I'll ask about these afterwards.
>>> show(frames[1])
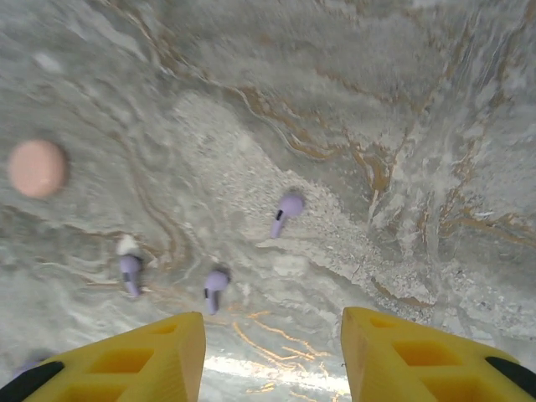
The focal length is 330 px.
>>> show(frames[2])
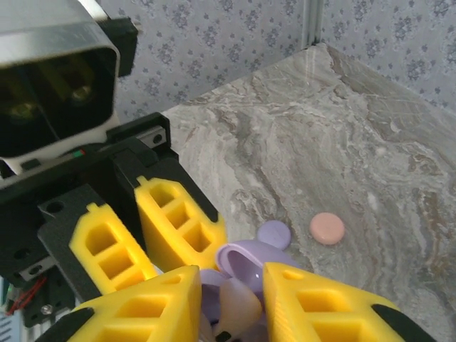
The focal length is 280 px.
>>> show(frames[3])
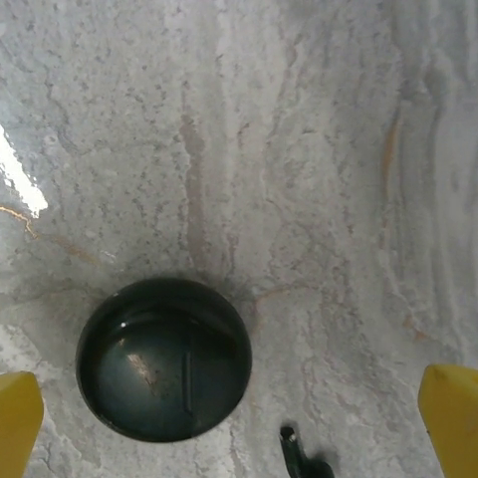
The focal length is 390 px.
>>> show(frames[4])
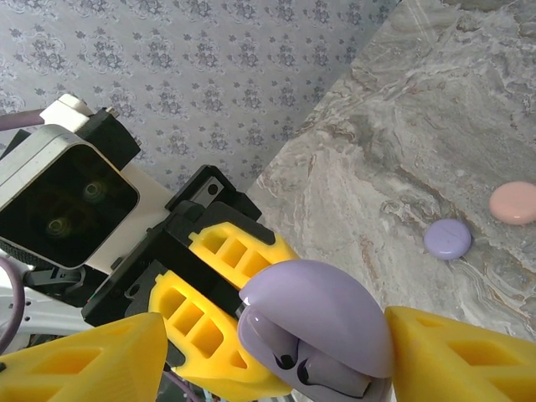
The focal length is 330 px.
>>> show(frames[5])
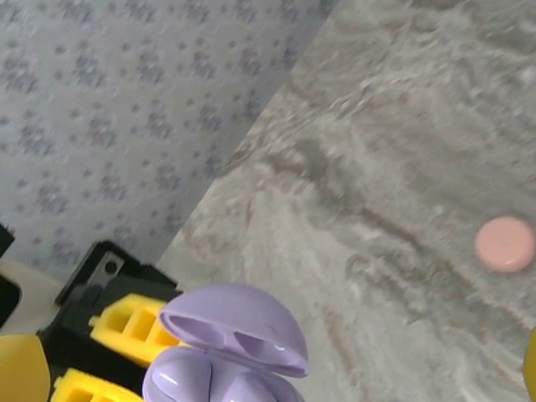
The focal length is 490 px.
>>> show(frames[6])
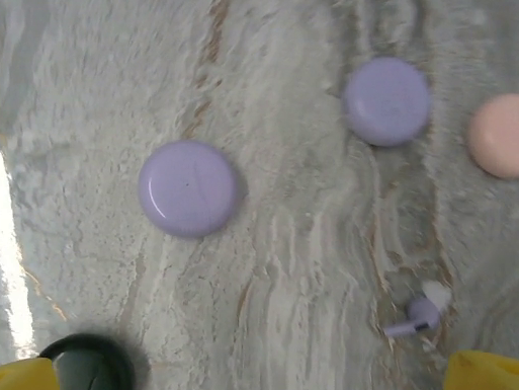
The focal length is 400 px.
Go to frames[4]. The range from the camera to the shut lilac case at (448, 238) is 373mm.
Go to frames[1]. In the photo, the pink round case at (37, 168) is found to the left of the gripper.
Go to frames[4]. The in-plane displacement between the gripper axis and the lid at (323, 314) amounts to 13mm to the right and 11mm up.
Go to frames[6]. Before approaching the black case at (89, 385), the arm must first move 74mm to the left and 73mm down.
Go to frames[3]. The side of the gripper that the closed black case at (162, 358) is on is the left.
